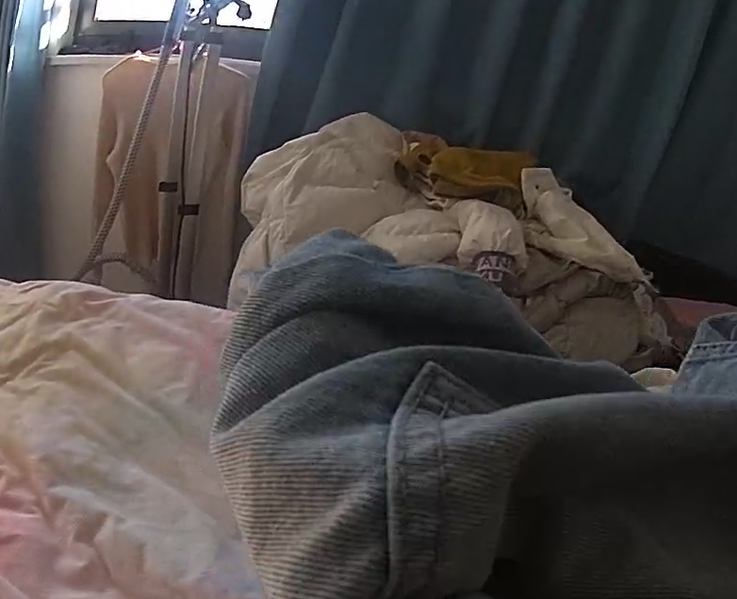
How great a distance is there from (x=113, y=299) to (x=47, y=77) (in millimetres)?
1249

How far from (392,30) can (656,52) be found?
71.6 cm

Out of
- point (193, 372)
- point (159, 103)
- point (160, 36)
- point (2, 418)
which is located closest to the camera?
point (2, 418)

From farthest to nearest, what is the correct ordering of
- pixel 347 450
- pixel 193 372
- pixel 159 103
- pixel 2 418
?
pixel 159 103
pixel 193 372
pixel 2 418
pixel 347 450

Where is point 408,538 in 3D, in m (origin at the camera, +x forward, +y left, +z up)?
(0.080, -0.006, -0.035)

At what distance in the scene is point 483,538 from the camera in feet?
0.28

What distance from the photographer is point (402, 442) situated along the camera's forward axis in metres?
0.09

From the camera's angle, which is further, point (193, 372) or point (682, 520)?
point (193, 372)

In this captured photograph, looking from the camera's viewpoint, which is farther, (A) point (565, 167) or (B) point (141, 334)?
(A) point (565, 167)

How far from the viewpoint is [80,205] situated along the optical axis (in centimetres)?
155.1

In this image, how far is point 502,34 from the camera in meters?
1.37

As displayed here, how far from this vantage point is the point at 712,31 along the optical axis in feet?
4.27

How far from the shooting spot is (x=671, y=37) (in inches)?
52.62

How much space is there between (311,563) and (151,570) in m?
0.32

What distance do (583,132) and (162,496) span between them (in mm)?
1441

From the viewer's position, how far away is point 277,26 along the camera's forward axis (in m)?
1.33

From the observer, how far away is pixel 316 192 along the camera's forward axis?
1.13 metres

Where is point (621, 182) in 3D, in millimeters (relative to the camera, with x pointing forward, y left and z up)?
(1527, -709, 362)

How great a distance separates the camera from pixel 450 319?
120 mm

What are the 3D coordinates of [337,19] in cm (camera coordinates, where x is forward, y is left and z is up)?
(134.1, 8.2, 71.5)

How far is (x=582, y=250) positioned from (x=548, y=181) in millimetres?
221

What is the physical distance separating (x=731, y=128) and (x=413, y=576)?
181.2 centimetres

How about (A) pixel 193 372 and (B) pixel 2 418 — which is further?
(A) pixel 193 372
